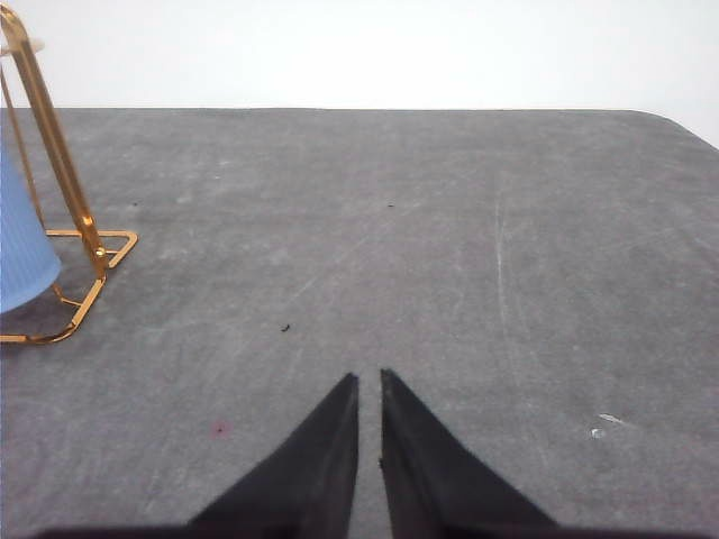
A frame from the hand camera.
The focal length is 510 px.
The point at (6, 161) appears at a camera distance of 10.2 inches.
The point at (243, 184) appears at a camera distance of 18.9 inches.
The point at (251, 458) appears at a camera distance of 9.3 inches.
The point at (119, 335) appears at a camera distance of 12.0 inches.
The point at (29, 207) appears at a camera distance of 10.8 inches.
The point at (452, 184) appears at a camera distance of 19.1 inches.
